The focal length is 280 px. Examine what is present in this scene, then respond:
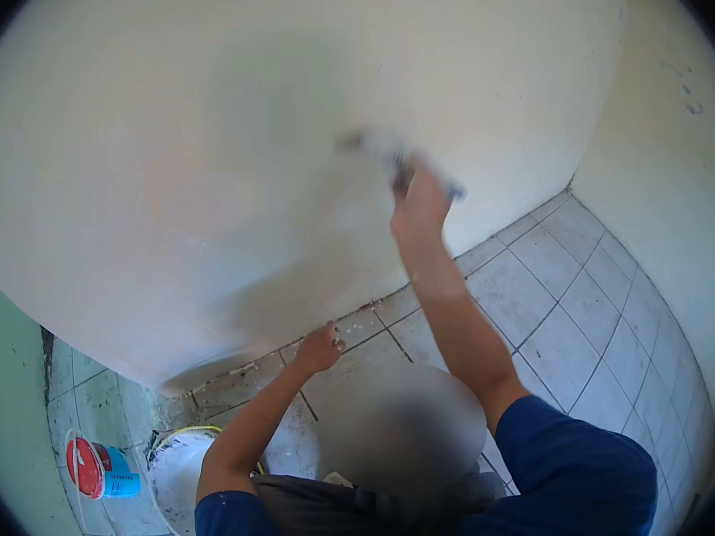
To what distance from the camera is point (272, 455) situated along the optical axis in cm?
55.8

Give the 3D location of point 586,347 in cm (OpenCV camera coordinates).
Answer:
(84.6, 29.5, 72.0)

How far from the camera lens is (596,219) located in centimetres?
117.8

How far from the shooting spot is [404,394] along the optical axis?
532 mm

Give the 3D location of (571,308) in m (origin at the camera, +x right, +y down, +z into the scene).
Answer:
(0.841, 0.160, 0.829)

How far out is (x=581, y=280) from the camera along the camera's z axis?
912 mm

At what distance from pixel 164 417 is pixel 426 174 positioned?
2.946 ft

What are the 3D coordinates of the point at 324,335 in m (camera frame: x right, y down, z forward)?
(-0.064, 0.131, 0.517)

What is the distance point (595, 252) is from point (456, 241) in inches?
35.08

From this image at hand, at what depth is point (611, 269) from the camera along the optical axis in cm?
94.2

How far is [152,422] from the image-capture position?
55.0 centimetres

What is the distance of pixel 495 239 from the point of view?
1.030m

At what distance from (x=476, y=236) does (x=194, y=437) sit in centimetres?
104.6

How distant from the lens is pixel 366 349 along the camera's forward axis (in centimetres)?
77.2

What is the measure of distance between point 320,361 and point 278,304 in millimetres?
206

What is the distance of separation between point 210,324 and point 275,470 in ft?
1.328

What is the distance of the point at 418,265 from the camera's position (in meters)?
0.294

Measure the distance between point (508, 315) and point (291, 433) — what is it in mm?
757
